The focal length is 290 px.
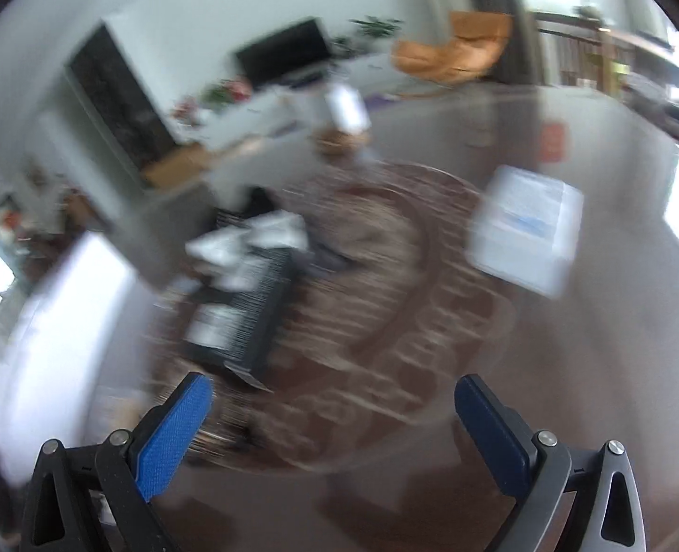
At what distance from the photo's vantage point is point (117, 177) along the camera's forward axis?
3165 mm

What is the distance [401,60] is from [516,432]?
82.52 inches

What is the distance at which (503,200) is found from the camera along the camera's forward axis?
0.180 meters

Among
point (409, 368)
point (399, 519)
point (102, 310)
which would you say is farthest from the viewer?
point (102, 310)

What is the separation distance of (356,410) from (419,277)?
103 millimetres

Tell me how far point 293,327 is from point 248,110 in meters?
2.929

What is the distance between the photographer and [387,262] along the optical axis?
0.226 m

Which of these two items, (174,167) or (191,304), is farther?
(174,167)

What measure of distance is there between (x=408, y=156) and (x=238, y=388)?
12.18 inches

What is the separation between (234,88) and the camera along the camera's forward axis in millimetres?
2367

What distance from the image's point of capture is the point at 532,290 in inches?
6.45

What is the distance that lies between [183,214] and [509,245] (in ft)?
1.704

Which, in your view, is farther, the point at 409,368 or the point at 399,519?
the point at 409,368

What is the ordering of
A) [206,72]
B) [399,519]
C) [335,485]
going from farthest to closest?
[206,72] > [335,485] > [399,519]

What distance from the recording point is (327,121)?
0.373 meters

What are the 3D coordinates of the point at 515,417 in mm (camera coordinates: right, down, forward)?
(58, 45, 73)

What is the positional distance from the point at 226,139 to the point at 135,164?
136.2 centimetres

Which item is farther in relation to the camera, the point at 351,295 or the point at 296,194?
the point at 296,194

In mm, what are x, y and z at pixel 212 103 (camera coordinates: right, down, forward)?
(-1313, -1846, 2447)

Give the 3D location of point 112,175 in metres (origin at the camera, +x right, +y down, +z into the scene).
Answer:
(-3.297, -1.542, 3.084)

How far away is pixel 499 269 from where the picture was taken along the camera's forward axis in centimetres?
17.5

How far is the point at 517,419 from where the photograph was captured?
2.82 inches

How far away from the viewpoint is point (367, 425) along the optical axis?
0.486 feet
